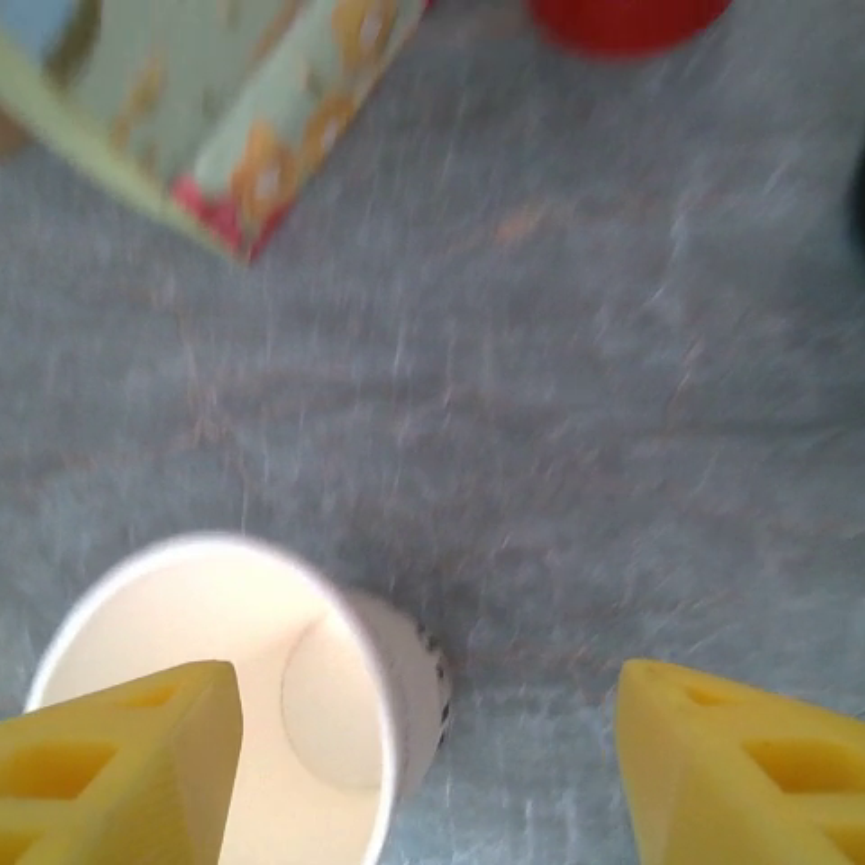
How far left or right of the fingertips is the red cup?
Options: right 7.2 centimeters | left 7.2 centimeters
right 7.2 centimeters
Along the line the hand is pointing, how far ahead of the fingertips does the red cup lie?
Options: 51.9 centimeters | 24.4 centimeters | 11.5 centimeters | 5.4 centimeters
24.4 centimeters
